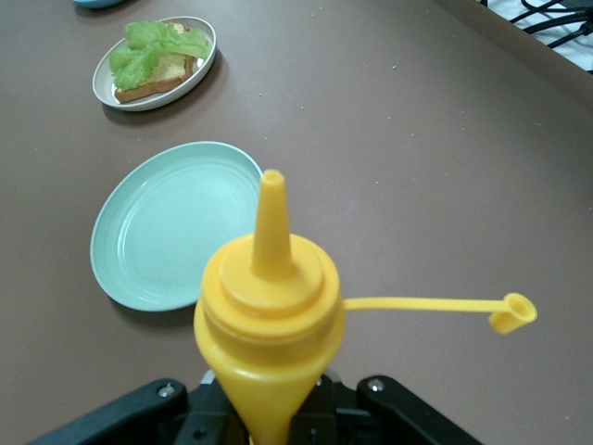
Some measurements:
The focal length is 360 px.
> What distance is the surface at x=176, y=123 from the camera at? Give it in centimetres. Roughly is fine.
Roughly 49 centimetres.
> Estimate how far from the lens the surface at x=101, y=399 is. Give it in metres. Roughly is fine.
It's roughly 0.32 metres from the lens.
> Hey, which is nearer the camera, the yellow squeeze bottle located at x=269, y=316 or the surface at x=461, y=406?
the yellow squeeze bottle located at x=269, y=316
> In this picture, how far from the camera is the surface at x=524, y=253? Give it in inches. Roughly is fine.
Maybe 12 inches.
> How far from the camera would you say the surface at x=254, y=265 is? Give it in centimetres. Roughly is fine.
Looks like 9 centimetres.
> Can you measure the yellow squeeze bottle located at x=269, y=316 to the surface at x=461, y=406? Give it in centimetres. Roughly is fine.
Around 24 centimetres, point to point.
